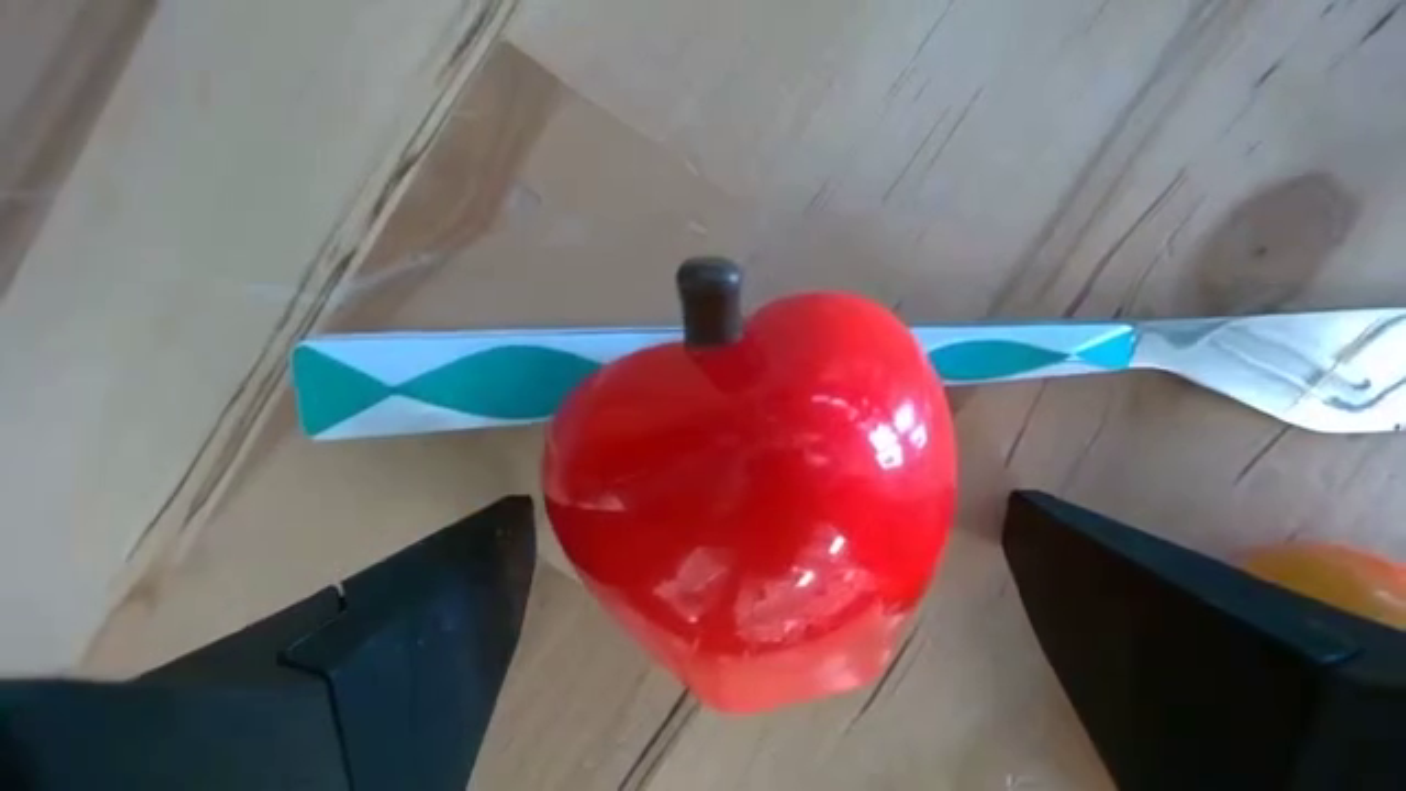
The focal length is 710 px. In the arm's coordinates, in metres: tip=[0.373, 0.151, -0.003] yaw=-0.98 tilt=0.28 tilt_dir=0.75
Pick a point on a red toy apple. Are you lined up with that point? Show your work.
Red toy apple: at (745, 495)
Where the gripper would land: (785, 516)
Offset right in the image ≈ -0.006 m
Offset up in the image ≈ 0.009 m
Image right, in the arm's axes = (cos(yaw), sin(yaw)) = (cos(-0.98), sin(-0.98)) = (0.557, -0.830)
Image up, in the arm's axes = (-sin(yaw), cos(yaw)) = (0.830, 0.557)
Move = offset right × image right + offset up × image up = -0.006 × (0.557, -0.830) + 0.009 × (0.830, 0.557) = (0.004, 0.010) m
New position = tip + move = (0.373, 0.151) + (0.004, 0.010) = (0.377, 0.161) m
Length of the move = √(0.004² + 0.010²) = 0.011 m
Lined up (within 0.02 m)? 0.011 < 0.02, so yes
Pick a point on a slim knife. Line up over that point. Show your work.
Slim knife: at (438, 385)
Where the gripper would land: (785, 516)
Offset right in the image ≈ -0.049 m
Offset up in the image ≈ 0.020 m
Image right, in the arm's axes = (cos(yaw), sin(yaw)) = (cos(-0.98), sin(-0.98)) = (0.557, -0.830)
Image up, in the arm's axes = (-sin(yaw), cos(yaw)) = (0.830, 0.557)
Move = offset right × image right + offset up × image up = -0.049 × (0.557, -0.830) + 0.020 × (0.830, 0.557) = (-0.011, 0.052) m
New position = tip + move = (0.373, 0.151) + (-0.011, 0.052) = (0.362, 0.203) m
Length of the move = √((-0.011)² + 0.052²) = 0.053 m
Lined up before the move (within 0.02 m)? 0.053 ≥ 0.02, so no
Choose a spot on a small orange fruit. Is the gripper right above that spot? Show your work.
Small orange fruit: at (1319, 576)
Where the gripper would land: (785, 516)
Offset right in the image ≈ 0.071 m
Offset up in the image ≈ -0.004 m
Image right, in the arm's axes = (cos(yaw), sin(yaw)) = (cos(-0.98), sin(-0.98)) = (0.557, -0.830)
Image up, in the arm's axes = (-sin(yaw), cos(yaw)) = (0.830, 0.557)
Move = offset right × image right + offset up × image up = 0.071 × (0.557, -0.830) + (-0.004) × (0.830, 0.557) = (0.036, -0.061) m
New position = tip + move = (0.373, 0.151) + (0.036, -0.061) = (0.409, 0.090) m
Length of the move = √(0.036² + (-0.061)²) = 0.071 m
Lined up (within 0.02 m)? 0.071 ≥ 0.02, so no
